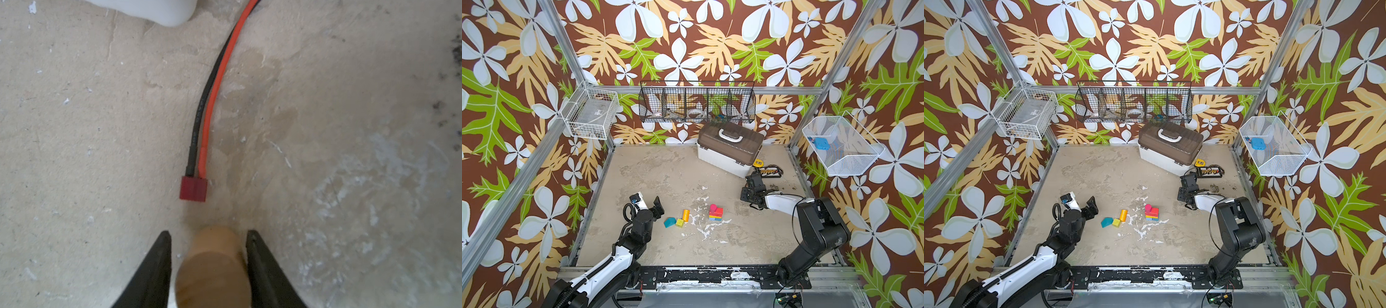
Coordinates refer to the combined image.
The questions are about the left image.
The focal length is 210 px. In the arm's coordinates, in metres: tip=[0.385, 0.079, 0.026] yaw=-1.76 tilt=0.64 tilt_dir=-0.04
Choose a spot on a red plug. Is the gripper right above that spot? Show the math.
Red plug: at (193, 188)
Spot straight below the gripper: (204, 243)
Offset right in the image ≈ -0.006 m
Offset up in the image ≈ 0.022 m
Image right, in the arm's axes = (cos(yaw), sin(yaw)) = (cos(-1.76), sin(-1.76)) = (-0.188, -0.982)
Image up, in the arm's axes = (-sin(yaw), cos(yaw)) = (0.982, -0.188)
Move = offset right * image right + offset up * image up = -0.006 * (-0.188, -0.982) + 0.022 * (0.982, -0.188) = (0.023, 0.002) m
New position = tip + move = (0.385, 0.079) + (0.023, 0.002) = (0.408, 0.081) m
Length of the move = sqrt(0.023^2 + 0.002^2) = 0.023 m
Lined up (within 0.02 m)? 0.023 >= 0.02, so no
